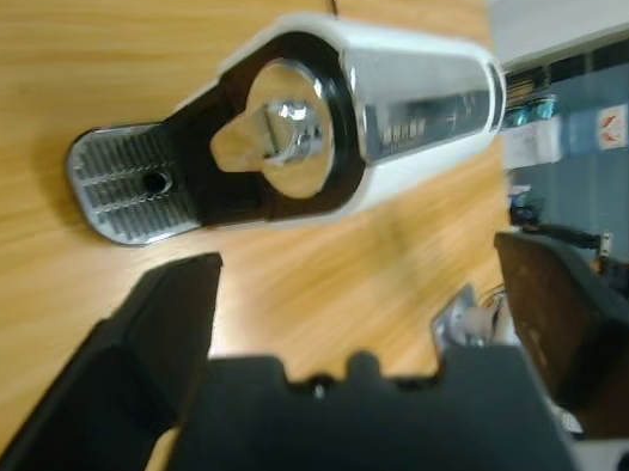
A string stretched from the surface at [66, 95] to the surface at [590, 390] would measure 34 cm.
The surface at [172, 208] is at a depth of 30 cm.
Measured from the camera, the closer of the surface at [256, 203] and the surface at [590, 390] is the surface at [590, 390].
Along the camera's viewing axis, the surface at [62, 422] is 6 cm out.
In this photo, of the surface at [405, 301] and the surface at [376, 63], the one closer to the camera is the surface at [376, 63].
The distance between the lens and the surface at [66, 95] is 28 cm.
